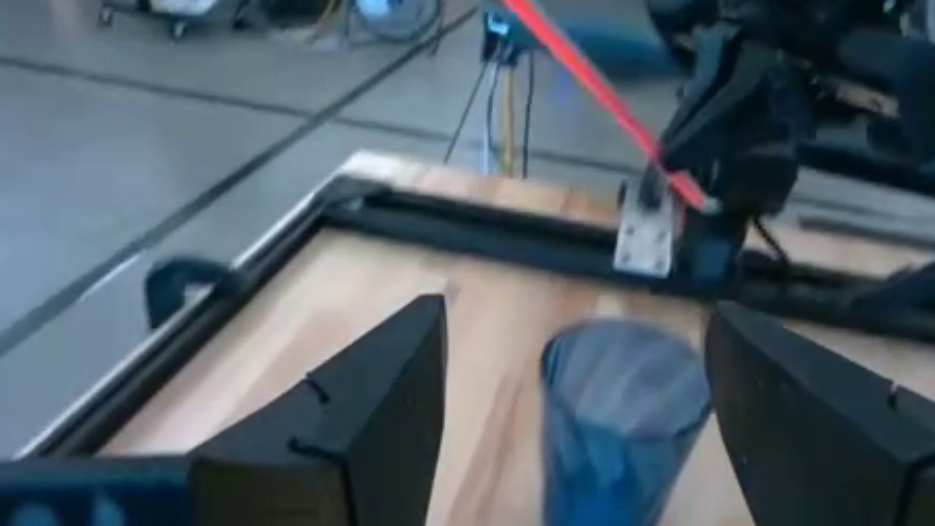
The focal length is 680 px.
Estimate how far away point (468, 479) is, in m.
0.411
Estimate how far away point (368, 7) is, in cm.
392.0
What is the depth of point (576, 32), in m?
0.906
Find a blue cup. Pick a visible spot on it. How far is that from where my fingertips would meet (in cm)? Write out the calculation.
Where the fingertips would meet: at (585, 328), depth ≈ 11.0 cm
Blue cup: at (622, 371), depth ≈ 38.3 cm
Forward = object depth - fingertip depth = 38.3 - 11.0 = 27.3 cm
Right of the fingertips ≈ 4.6 cm
Down from the fingertips ≈ 7.2 cm
Straight-line distance = sqrt(forward^2 + right^2 + down^2) = sqrt(27.3^2 + 4.6^2 + 7.2^2) = 28.6 cm
